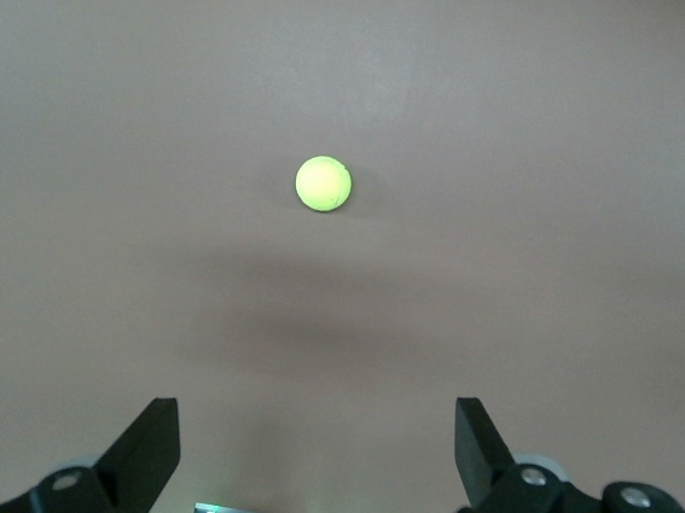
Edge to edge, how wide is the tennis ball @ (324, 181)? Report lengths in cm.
It measures about 6.5 cm.
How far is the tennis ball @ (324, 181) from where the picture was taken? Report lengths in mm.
Roughly 554 mm from the viewpoint.
